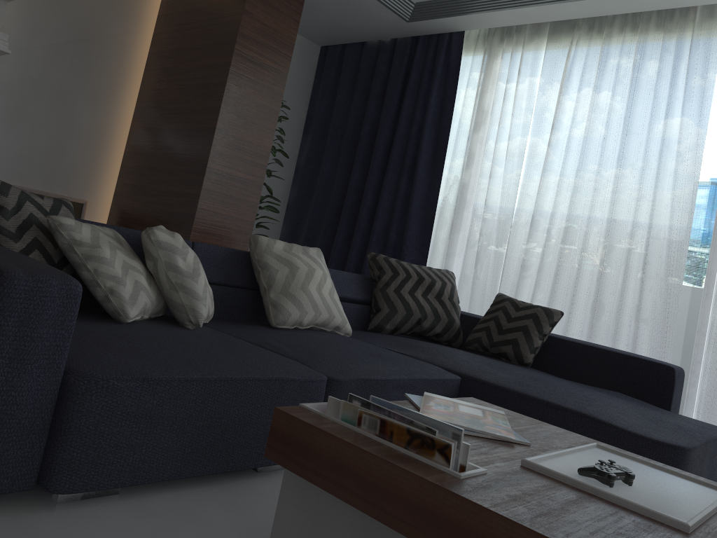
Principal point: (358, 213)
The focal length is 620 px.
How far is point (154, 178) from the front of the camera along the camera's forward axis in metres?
4.10

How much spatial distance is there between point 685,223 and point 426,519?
3141 mm

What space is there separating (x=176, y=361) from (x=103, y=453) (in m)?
0.29

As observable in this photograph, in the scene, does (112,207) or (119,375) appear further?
(112,207)

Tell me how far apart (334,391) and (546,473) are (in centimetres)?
92

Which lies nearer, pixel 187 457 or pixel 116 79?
pixel 187 457

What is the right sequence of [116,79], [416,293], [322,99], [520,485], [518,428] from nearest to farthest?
1. [520,485]
2. [518,428]
3. [416,293]
4. [116,79]
5. [322,99]

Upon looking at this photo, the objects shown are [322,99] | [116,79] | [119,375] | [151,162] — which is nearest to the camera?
[119,375]

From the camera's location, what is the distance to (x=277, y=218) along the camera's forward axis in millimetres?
5573

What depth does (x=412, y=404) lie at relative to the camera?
156cm

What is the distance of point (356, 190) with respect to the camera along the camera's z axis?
5.13 metres

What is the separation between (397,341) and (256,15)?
222 centimetres

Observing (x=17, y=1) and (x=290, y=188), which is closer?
(x=17, y=1)

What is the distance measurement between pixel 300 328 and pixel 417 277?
3.33 ft

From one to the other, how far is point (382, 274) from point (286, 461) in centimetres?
230

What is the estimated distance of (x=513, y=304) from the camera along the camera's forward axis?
338 centimetres

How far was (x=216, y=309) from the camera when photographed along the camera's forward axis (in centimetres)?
268

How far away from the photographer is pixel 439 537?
97cm

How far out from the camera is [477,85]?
4611mm

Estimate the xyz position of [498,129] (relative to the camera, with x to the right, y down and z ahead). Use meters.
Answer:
(1.00, -0.60, 4.40)

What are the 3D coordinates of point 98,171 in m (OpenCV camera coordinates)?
(-1.86, -0.30, 4.43)

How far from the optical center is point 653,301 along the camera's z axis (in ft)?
11.8

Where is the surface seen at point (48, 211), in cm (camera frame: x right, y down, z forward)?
(-101, -1, 201)
